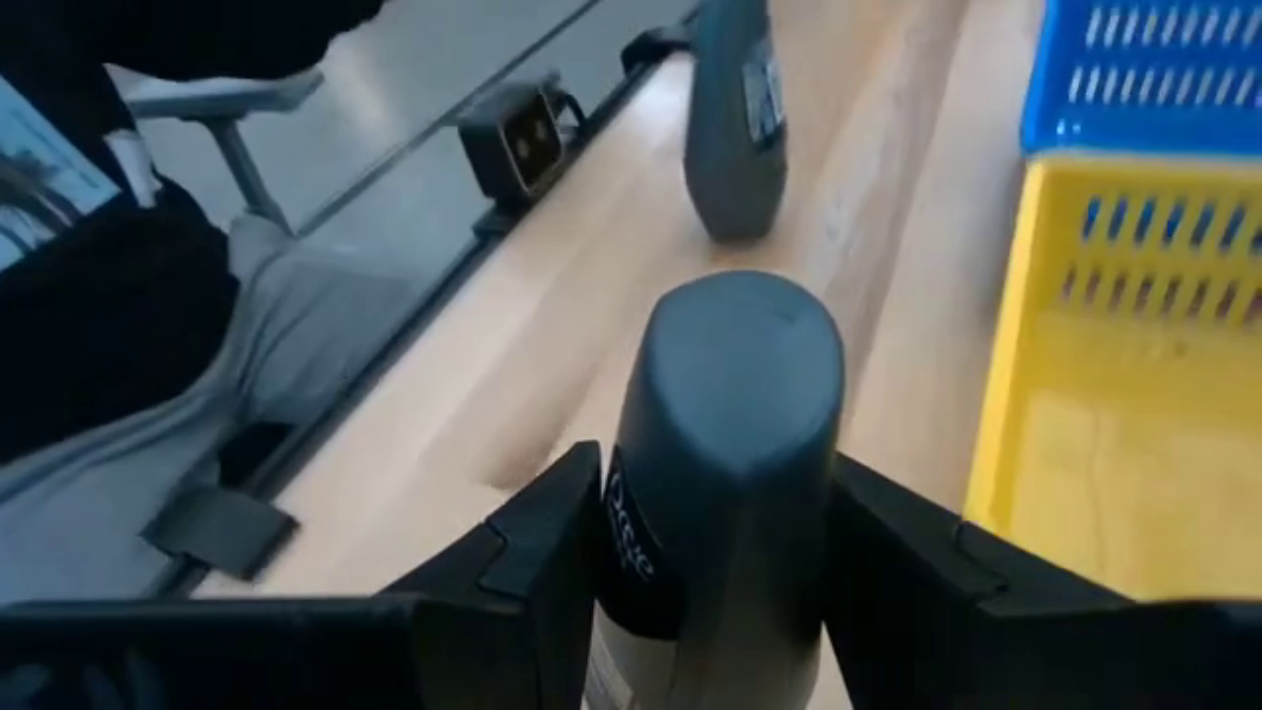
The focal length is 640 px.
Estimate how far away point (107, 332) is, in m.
0.554
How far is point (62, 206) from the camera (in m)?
0.509
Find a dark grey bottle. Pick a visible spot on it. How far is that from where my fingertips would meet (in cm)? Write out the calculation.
Where the fingertips would meet: pixel (696, 468), depth ≈ 10.9 cm
Dark grey bottle: pixel (734, 150), depth ≈ 24.7 cm
Forward = object depth − fingertip depth = 24.7 − 10.9 = 13.8 cm
Right of the fingertips ≈ 2.8 cm
Down from the fingertips ≈ -9.9 cm
Total distance = √(forward² + right² + down²) = √(13.8² + 2.8² + (-9.9)²) = 17.2 cm
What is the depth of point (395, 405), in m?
0.254
